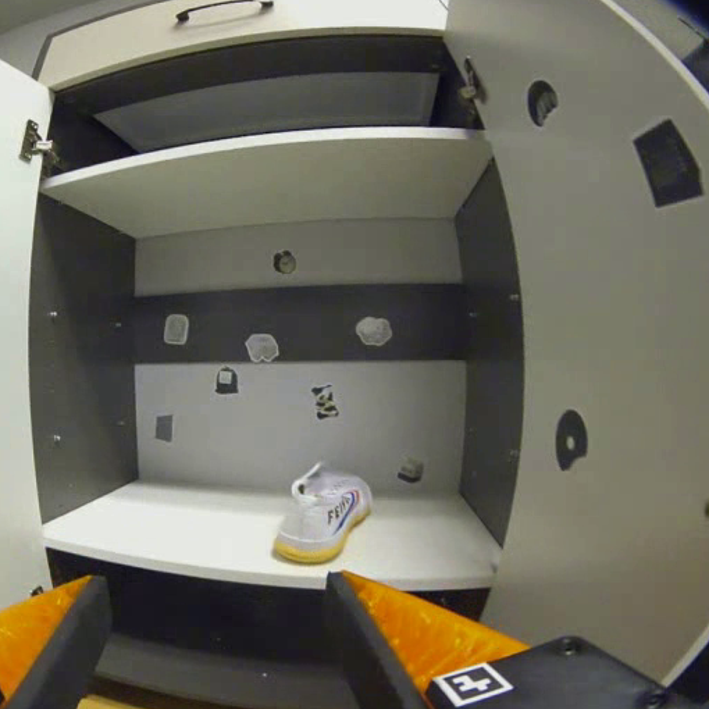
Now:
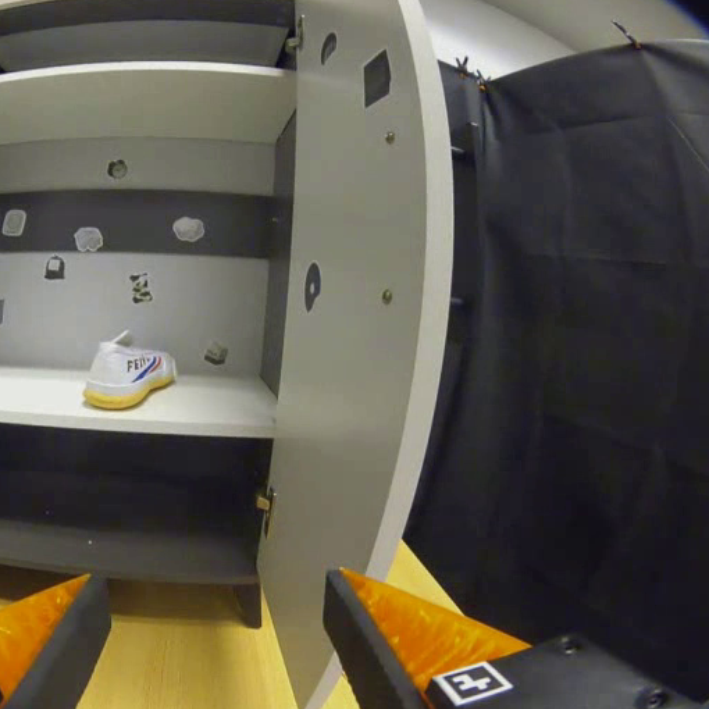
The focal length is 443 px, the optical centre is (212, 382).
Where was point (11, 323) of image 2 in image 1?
[182, 440]
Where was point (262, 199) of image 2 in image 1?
[451, 288]
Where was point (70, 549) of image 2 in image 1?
[242, 681]
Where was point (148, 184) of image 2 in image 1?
[320, 278]
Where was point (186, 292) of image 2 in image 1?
[376, 404]
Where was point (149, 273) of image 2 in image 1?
[333, 384]
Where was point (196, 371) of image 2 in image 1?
[390, 494]
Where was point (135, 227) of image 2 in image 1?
[313, 332]
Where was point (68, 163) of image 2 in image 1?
[229, 257]
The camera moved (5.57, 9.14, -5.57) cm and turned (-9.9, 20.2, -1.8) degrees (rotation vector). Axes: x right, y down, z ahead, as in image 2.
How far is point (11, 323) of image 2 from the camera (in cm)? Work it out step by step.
Same point in image 1: (182, 440)
Lens distortion: too large to triangulate
Estimated depth ≈ 69.1 cm
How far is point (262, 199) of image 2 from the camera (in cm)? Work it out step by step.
Same point in image 1: (451, 288)
Lens distortion: too large to triangulate
Estimated depth ≈ 66.2 cm
